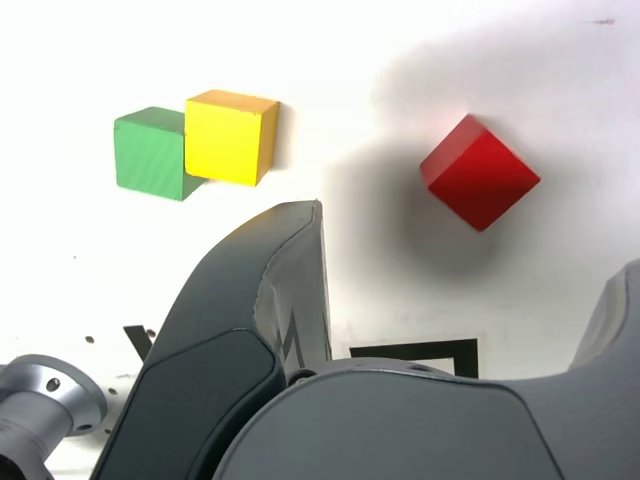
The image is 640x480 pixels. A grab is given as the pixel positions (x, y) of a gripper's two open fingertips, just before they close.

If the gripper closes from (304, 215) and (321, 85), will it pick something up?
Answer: No

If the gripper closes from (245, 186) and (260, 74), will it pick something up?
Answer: Yes

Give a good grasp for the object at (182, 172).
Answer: [[204, 69], [206, 199]]

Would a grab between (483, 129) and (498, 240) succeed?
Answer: No

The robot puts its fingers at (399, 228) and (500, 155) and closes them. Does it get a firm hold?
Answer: No

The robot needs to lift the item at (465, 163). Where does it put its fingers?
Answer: [[418, 221], [545, 113]]

